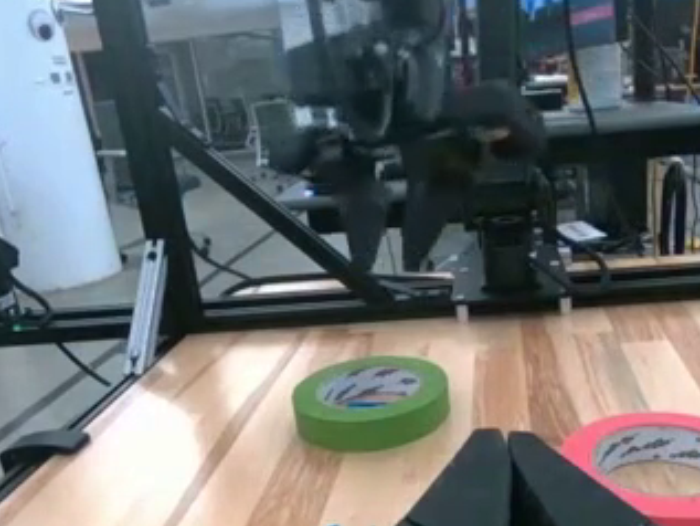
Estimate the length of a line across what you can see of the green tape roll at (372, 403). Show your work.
True size ≈ 11.2 cm
Edges: (298, 419), (447, 389)
Apparent size = sqrt((447 - 298)^2 + (419 - 389)^2) = 152 px
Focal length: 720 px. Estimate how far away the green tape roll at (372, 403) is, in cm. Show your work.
Depth = focal length * true size / apparent size = 720 * 11.2 / 152 = 53.1 cm
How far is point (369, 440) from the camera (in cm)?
50.5
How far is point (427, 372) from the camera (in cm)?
56.7
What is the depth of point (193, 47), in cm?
431.2
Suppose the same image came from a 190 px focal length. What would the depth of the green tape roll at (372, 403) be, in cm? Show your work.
Depth = focal length * true size / apparent size = 190 * 11.2 / 152 = 14.0 cm
